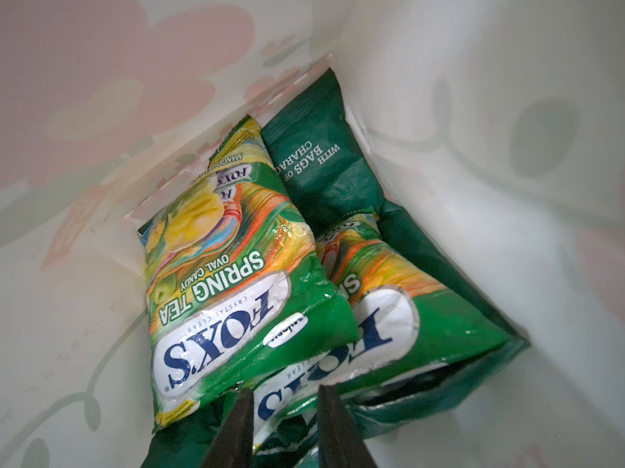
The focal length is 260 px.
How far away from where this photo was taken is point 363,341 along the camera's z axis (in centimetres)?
13.1

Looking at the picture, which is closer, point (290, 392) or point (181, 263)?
point (290, 392)

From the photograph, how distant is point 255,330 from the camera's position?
133 mm

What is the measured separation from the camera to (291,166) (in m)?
0.196

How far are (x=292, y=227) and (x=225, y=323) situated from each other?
63 millimetres

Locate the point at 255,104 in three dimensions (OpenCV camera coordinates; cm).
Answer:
(-3.7, -7.6, 16.7)

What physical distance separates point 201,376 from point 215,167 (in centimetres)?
12.5

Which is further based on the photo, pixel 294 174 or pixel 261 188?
pixel 294 174

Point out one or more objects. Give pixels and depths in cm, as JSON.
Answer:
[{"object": "dark green crisp bag", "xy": [325, 170], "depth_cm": 20.1}]

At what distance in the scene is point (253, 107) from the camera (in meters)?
0.170

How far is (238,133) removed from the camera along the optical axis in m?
0.182

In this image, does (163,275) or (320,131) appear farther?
(320,131)

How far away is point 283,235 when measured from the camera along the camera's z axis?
150mm

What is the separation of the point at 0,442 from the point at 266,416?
0.342ft

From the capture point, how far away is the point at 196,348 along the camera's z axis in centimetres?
13.7

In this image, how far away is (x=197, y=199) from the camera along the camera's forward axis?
0.175 meters

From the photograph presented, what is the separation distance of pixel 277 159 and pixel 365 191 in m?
0.072

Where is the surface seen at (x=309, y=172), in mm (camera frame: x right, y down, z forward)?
(-4, -42, 199)
